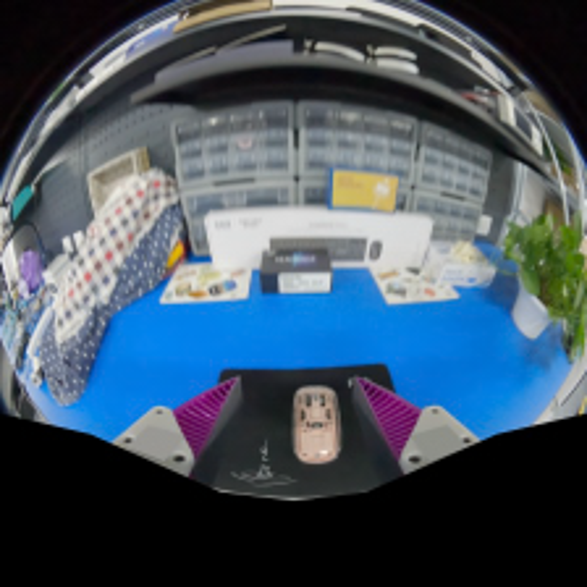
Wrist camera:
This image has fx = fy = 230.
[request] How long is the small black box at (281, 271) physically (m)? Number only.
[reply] 0.142
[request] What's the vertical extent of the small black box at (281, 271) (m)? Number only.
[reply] 0.055
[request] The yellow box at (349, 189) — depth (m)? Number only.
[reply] 0.431
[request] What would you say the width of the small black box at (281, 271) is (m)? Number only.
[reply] 0.086
